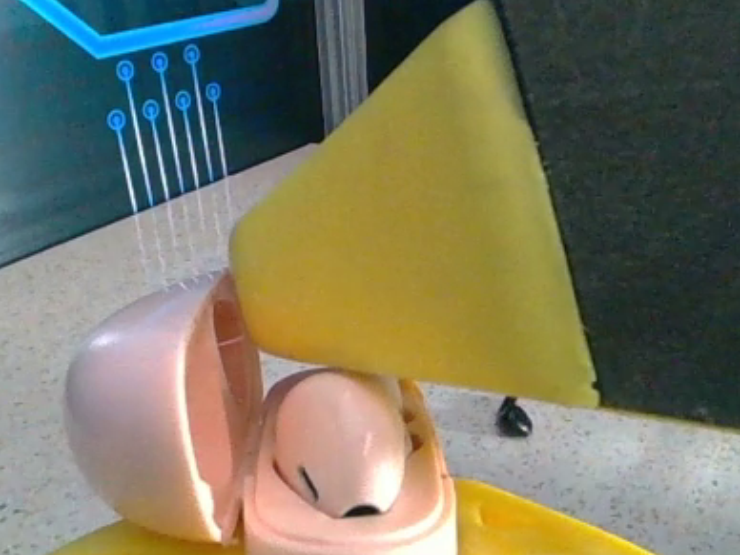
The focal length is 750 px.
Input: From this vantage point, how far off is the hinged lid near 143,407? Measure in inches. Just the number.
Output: 2.5
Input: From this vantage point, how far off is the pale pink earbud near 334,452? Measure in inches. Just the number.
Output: 2.6
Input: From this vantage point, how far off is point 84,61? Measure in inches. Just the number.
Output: 23.3
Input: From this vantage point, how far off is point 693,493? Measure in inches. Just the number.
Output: 13.0
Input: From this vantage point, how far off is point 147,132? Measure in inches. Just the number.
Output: 25.9
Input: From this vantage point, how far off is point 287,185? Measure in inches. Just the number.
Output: 2.9
